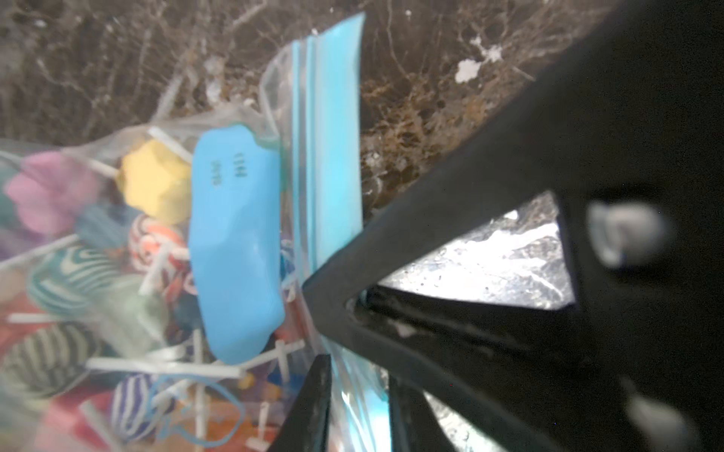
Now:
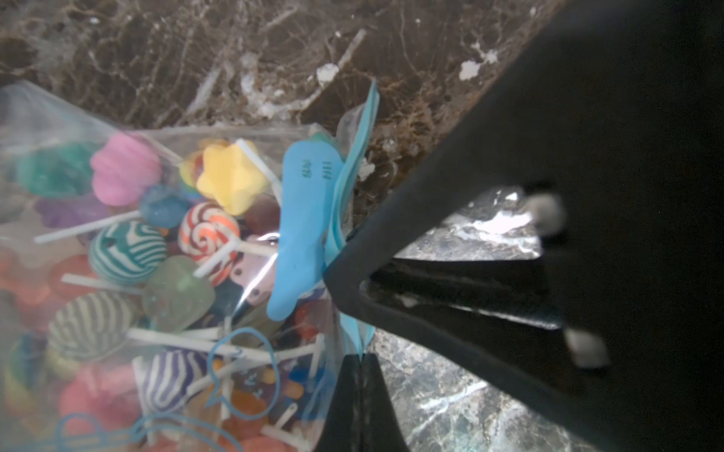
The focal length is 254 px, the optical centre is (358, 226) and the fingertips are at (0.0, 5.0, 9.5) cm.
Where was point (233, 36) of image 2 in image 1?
[195, 37]
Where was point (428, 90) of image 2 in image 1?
[419, 96]
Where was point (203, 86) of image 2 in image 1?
[164, 96]
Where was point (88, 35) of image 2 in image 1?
[35, 41]
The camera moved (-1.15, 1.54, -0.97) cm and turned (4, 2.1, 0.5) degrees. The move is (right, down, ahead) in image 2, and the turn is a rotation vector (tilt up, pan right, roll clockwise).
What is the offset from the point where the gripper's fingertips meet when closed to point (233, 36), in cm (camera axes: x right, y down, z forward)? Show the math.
Match in image 1: (195, 37)
Lens distortion: small
Without the rotation = (195, 37) rotated by (-4, -2.1, -0.5) degrees = (188, 61)
Shift in x = 188 - 233 = -45 px
Pixels from centre = 188 - 358 = -170 px
Depth = (focal length × move right - pixels from centre × move ahead) / shift = (254 × (-1.15) - (-170) × (-0.97)) / (-45) = (-292.1 - 164.9) / (-45) = -457 / (-45) = 10.2 cm
Right of the camera ≈ -5.0 cm
Down from the camera ≈ -7.2 cm
Offset = (right, down, depth) - fingertips = (-5.0, -7.2, 10.2) - (0.0, 5.0, 9.5) = (-5.0, -12.2, 0.7) cm
Between the fingers? no
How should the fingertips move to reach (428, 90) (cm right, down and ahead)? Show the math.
Match in image 1: (419, 96)
Lens distortion: small, but non-square pixels can throw off triangulation
Estimated depth ≈ 11.1 cm
Right of the camera ≈ 3.1 cm
Down from the camera ≈ -5.6 cm
Offset = (right, down, depth) - fingertips = (3.1, -5.6, 11.1) - (0.0, 5.0, 9.5) = (3.1, -10.6, 1.6) cm
Between the fingers? no
